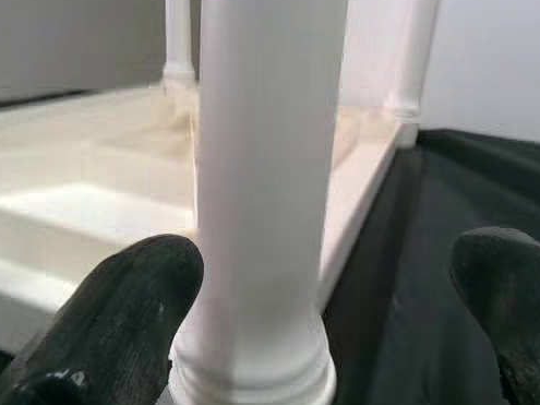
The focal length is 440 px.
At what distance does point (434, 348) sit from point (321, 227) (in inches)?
4.72

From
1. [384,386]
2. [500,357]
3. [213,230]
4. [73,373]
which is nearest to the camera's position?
[73,373]

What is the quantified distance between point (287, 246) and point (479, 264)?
4.9cm

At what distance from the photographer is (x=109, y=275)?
75mm

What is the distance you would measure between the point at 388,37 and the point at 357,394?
509mm

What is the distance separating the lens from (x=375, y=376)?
0.188m

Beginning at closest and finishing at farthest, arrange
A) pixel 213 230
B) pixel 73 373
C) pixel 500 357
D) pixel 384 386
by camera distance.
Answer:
1. pixel 73 373
2. pixel 500 357
3. pixel 213 230
4. pixel 384 386

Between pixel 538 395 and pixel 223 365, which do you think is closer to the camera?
pixel 538 395

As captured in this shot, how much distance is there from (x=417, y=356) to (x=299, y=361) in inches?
3.74

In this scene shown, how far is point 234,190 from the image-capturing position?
11.4cm

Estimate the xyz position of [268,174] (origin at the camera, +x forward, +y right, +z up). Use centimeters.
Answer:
(11.2, 0.0, 0.7)

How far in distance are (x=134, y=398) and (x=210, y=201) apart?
0.061 meters

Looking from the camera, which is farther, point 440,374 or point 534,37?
point 534,37

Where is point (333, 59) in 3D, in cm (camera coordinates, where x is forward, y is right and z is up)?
(11.0, 1.6, 3.6)

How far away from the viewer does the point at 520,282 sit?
7.4 centimetres

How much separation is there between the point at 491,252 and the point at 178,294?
62 millimetres

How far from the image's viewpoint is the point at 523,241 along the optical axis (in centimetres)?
8.2

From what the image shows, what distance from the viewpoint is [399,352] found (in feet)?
0.665

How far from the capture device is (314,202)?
119 mm

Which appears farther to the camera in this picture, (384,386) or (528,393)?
(384,386)

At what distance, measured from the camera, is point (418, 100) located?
1.890 feet

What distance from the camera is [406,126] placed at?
584 mm

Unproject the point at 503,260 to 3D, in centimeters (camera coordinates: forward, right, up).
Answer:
(8.1, 4.4, -1.1)
